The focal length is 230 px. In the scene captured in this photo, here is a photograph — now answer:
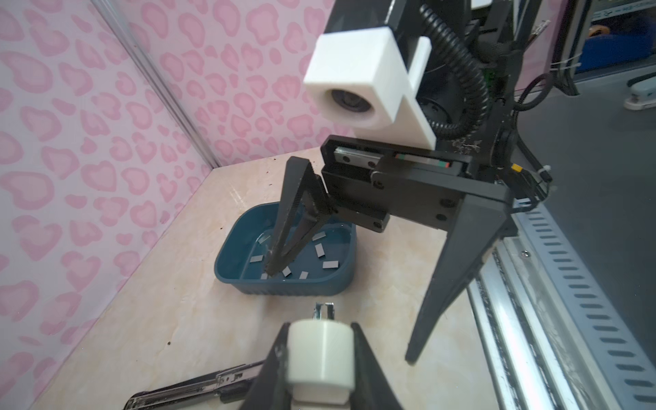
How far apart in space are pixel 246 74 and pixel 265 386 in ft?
2.449

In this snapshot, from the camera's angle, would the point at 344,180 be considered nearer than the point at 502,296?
Yes

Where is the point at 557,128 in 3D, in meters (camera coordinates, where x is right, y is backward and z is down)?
(0.457, -0.441, -0.136)

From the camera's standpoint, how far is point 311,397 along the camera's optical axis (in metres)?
0.067

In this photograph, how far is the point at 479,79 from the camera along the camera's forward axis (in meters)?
0.118

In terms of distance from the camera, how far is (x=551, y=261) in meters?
0.294

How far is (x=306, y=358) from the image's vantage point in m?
0.064

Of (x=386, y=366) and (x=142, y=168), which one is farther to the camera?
(x=142, y=168)

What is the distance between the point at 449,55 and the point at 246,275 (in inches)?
16.75

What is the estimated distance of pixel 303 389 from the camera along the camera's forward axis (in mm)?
64

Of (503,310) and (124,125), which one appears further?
(124,125)

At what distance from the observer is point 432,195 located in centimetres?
12.8

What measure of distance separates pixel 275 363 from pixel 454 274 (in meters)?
0.084

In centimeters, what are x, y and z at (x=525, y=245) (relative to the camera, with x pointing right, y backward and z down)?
(28.5, -31.7, 5.3)

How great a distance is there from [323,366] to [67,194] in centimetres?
70.2

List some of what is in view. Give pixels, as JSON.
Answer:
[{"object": "staples", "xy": [330, 265]}]

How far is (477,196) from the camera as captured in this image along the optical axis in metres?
0.111

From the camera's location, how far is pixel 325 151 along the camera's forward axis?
0.171 metres
